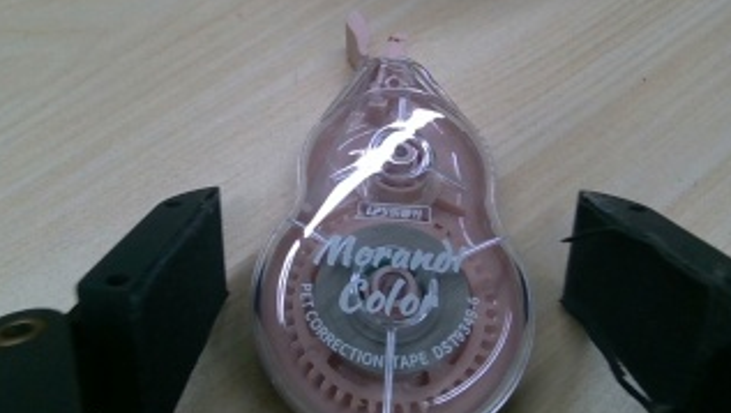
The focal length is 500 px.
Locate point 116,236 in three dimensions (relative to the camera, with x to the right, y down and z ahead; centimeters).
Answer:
(-5.6, 0.7, 11.1)

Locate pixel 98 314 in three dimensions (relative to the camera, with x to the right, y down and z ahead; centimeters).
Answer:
(-3.3, 1.3, 6.1)

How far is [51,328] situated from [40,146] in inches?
3.09

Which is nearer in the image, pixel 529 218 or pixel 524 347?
pixel 524 347

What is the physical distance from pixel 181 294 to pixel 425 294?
0.039m

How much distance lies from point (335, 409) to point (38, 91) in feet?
0.367

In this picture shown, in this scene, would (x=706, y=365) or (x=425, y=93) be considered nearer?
(x=706, y=365)

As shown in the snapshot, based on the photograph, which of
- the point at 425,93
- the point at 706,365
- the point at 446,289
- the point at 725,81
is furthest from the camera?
the point at 725,81

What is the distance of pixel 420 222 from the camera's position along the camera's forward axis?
0.093 m

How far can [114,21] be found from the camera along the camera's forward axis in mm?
139

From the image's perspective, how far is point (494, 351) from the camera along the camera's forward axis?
0.284 ft

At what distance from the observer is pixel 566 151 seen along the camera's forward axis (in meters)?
0.121

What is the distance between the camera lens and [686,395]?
67mm

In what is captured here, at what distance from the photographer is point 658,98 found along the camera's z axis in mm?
129

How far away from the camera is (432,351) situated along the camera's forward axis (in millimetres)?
83

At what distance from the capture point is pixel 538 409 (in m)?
0.096

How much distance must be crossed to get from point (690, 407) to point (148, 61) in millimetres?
137

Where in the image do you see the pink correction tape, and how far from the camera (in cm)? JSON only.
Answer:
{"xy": [395, 289], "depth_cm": 8.6}
